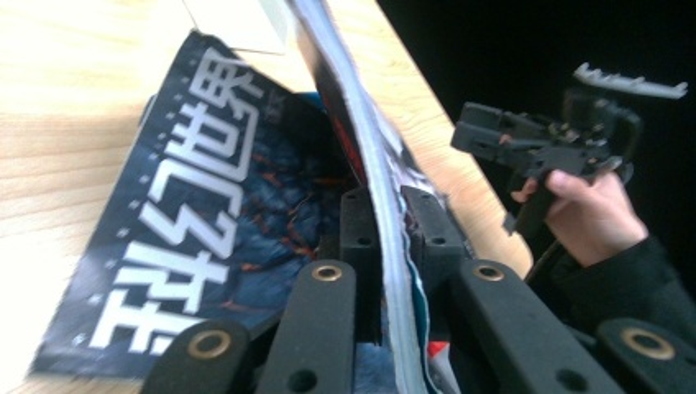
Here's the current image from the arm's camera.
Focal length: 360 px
<question>Work out how far the surface at column 296, row 301 is from the surface at column 186, row 245. Report lengths in centimetres.</question>
<answer>10.3cm.</answer>
<question>In three-dimensional space, how far apart are the surface at column 84, row 135 and the surface at column 115, row 286, in centimetres?</question>
<answer>11.6cm.</answer>
<question>What's the depth to the surface at column 296, row 301, in centimetres?</question>
<answer>6.4cm.</answer>
<question>Using depth, how far is the surface at column 204, row 160 from the surface at column 581, row 104, in centimetres?</question>
<answer>29.8cm.</answer>
<question>The surface at column 206, row 311 or the surface at column 84, row 135, farther from camera?</question>
<answer>The surface at column 84, row 135.</answer>
<question>Find out if the surface at column 581, row 104 is farther than 67cm from the camera</question>
<answer>No.</answer>
